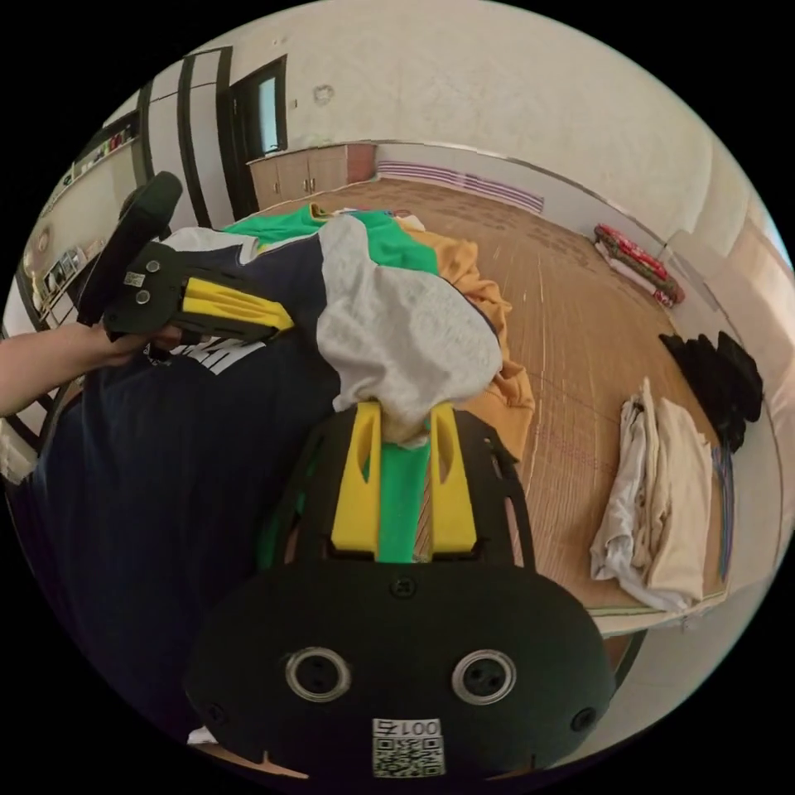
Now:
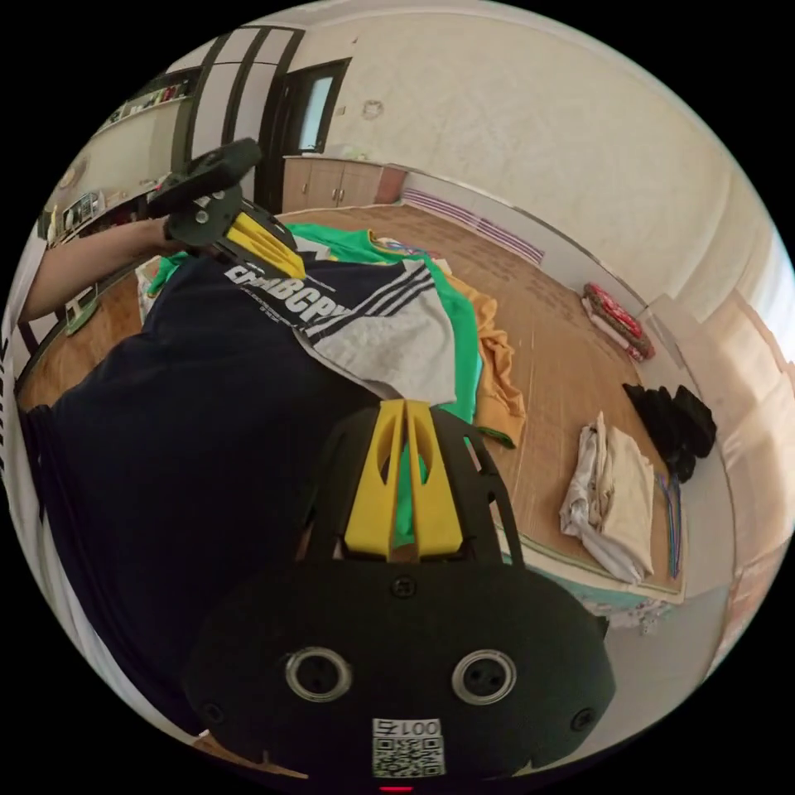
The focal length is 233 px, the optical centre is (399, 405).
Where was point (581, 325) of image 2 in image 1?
[600, 270]
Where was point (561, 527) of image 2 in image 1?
[592, 571]
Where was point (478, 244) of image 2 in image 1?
[466, 200]
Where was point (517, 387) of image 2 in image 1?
[520, 359]
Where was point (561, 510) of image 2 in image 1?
[592, 546]
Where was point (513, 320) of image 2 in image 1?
[514, 269]
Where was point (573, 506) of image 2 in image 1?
[611, 545]
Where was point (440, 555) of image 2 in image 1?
on the gripper
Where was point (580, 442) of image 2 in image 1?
[621, 427]
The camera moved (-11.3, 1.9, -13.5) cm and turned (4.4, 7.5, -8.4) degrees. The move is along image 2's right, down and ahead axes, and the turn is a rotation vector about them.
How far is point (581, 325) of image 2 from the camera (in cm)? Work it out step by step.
Match in image 1: (600, 270)
Lens distortion: too large to triangulate
Estimated depth: about 101.5 cm
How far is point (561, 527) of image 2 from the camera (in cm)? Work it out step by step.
Match in image 1: (592, 571)
Lens distortion: too large to triangulate
Estimated depth: about 31.1 cm
